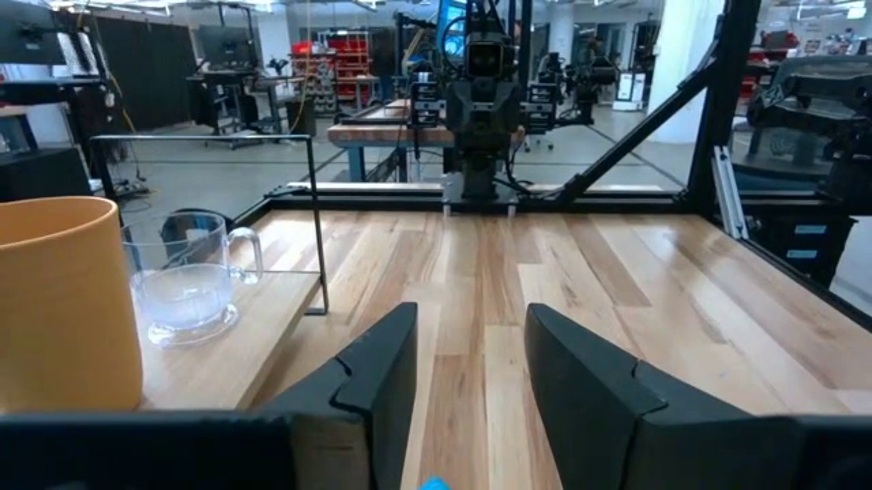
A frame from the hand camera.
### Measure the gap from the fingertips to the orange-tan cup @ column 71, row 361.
228 millimeters

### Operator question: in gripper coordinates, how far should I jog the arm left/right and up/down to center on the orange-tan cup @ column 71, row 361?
left: 196 millimeters / down: 73 millimeters

